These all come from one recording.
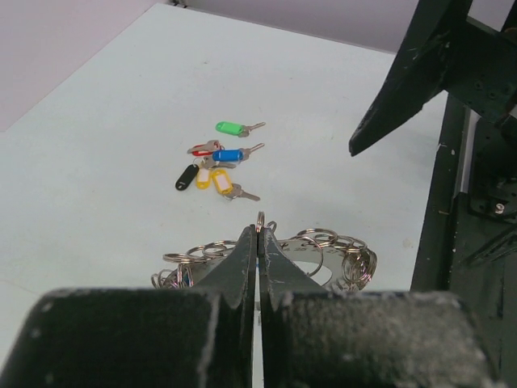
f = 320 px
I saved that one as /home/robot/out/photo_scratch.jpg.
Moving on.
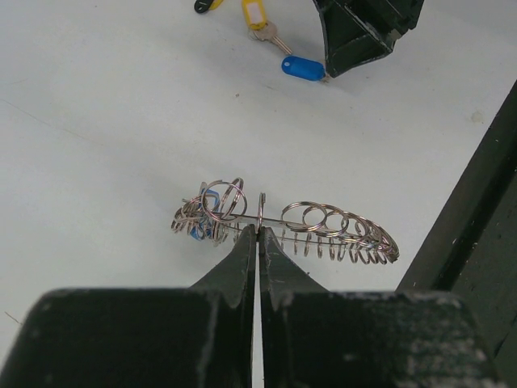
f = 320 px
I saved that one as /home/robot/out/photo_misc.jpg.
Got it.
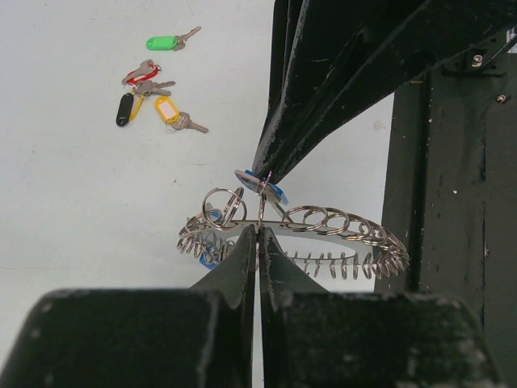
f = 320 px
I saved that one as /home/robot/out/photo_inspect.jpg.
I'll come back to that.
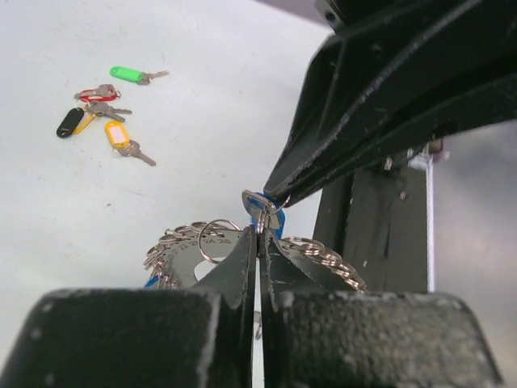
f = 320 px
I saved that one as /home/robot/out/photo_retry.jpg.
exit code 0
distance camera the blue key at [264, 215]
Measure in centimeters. About 15.1 cm.
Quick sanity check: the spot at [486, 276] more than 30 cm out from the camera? Yes.
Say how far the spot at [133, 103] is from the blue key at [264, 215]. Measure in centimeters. About 38.0 cm.
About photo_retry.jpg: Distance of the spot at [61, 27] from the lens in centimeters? About 49.6 cm.
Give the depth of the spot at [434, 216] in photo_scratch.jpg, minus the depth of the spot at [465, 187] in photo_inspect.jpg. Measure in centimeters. 10.8 cm.
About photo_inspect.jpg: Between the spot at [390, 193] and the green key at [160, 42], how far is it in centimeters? About 38.0 cm.
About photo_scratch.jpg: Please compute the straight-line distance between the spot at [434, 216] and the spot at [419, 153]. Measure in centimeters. About 11.4 cm.
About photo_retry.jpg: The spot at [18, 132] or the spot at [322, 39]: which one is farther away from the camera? The spot at [322, 39].
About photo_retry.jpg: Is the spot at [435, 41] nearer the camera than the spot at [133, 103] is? Yes.
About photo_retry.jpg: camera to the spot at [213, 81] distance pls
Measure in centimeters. About 50.7 cm.
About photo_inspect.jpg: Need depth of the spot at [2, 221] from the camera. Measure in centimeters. About 40.2 cm.
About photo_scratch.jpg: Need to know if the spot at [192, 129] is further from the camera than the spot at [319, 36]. No.
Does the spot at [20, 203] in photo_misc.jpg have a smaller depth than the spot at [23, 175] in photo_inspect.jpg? Yes.
